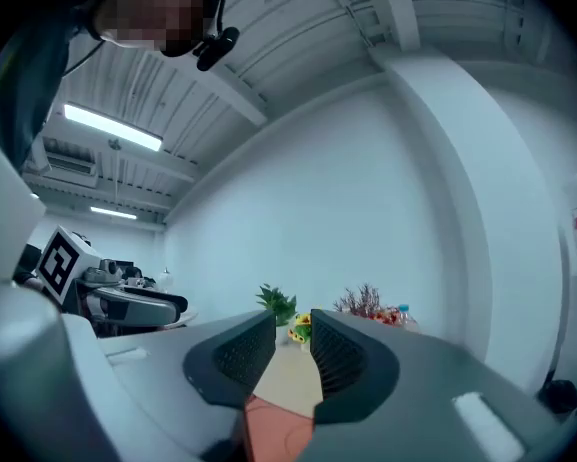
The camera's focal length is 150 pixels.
**Question:** I'd like the distance from the camera to pixel (278,125). Report lengths in feet.
**Answer:** 4.6

**Question:** I'd like the distance from the camera to pixel (374,314). Report lengths in feet.
**Answer:** 1.5

**Question:** I'd like the distance from the camera to pixel (197,196). Report lengths in feet.
**Answer:** 8.4

**Question:** I'd like the distance from the camera to pixel (185,285). Report lengths in feet.
**Answer:** 8.3

**Question:** I'd like the distance from the camera to pixel (223,300). Report lengths in feet.
**Answer:** 5.5

**Question:** I'd like the distance from the camera to pixel (424,205). Report lengths in feet.
**Answer:** 2.1

**Question:** What's the camera depth reading for pixel (322,99) (feet)?
**Answer:** 3.6

